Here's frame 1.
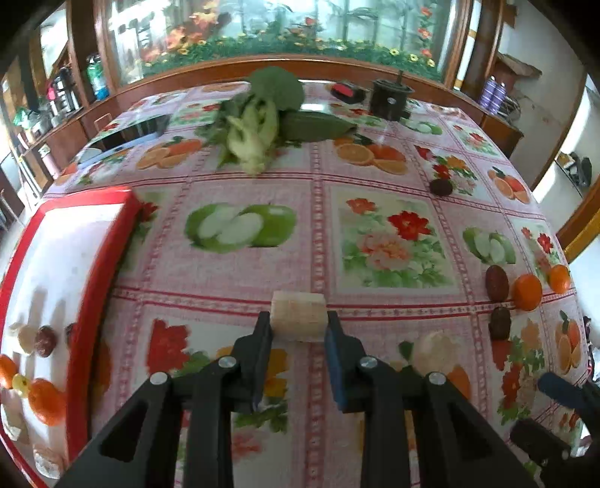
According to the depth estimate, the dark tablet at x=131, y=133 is 251 millimetres from the camera.
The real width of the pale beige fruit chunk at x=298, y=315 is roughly 27 millimetres.
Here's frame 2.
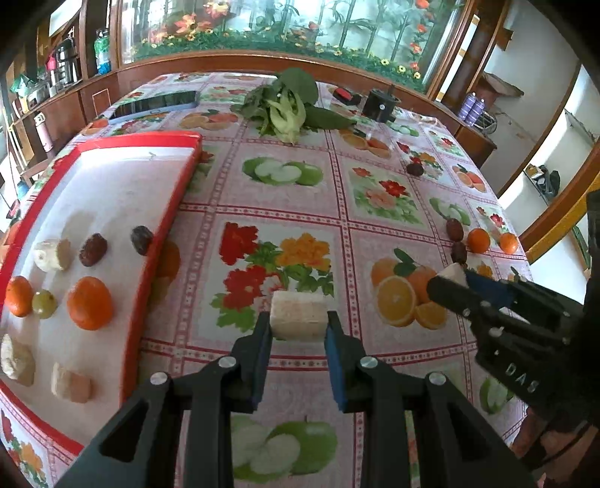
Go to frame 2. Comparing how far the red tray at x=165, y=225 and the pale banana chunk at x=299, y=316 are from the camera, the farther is the red tray.
